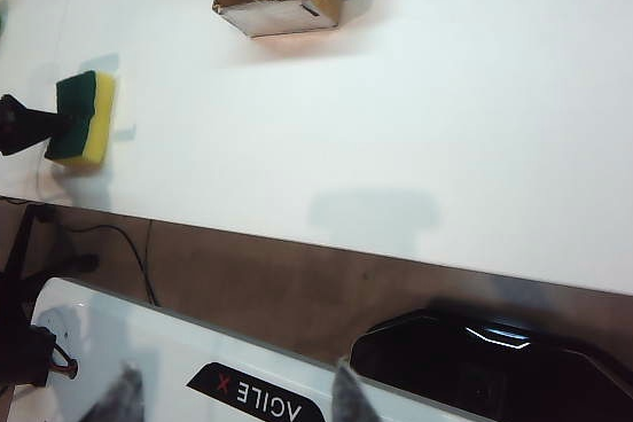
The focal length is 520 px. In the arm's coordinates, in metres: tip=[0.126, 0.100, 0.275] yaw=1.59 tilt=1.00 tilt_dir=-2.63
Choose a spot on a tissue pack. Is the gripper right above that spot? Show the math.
Tissue pack: pixel (295, 8)
Spot straight below the gripper: (551, 342)
Offset right in the picture ≈ -0.146 m
Offset up in the picture ≈ 0.242 m
Picture right, in the arm's axes = (cos(yaw), sin(yaw)) = (cos(1.59), sin(1.59)) = (-0.019, 1.000)
Picture up, in the arm's axes = (-sin(yaw), cos(yaw)) = (-1.000, -0.019)
Move = offset right · picture right + offset up · picture up = -0.146 · (-0.019, 1.000) + 0.242 · (-1.000, -0.019) = (-0.239, -0.151) m
Goal = tip + move = (0.126, 0.100) + (-0.239, -0.151) = (-0.113, -0.051) m
Length of the move = √((-0.239)² + (-0.151)²) = 0.283 m
Lined up (within 0.02 m)? 0.283 ≥ 0.02, so no
